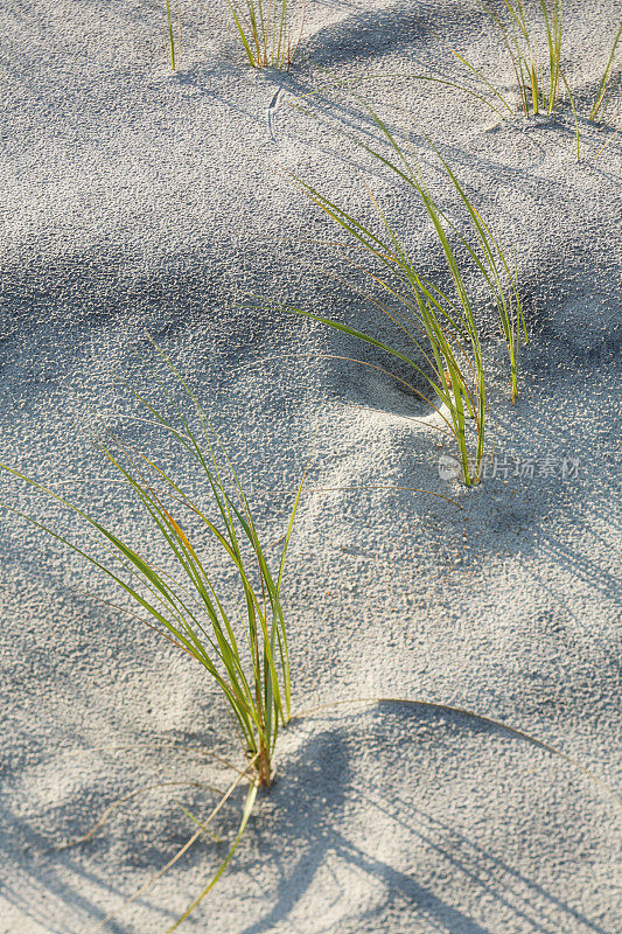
How wide should I open the fingers to get around the green grass clump at pixel (431, 304) (feet)? Use a full sentence. -> Side to side, the width of the green grass clump at pixel (431, 304) is about 0.9 ft.
camera to the green grass clump at pixel (431, 304) distance pls
(in feet) Use a full sentence. -> The green grass clump at pixel (431, 304) lies at roughly 4.8 ft from the camera.
Report the longest visible dimension of the green grass clump at pixel (431, 304). (in feet) Use a full sentence. -> From one end to the other, the green grass clump at pixel (431, 304) is roughly 1.5 ft.
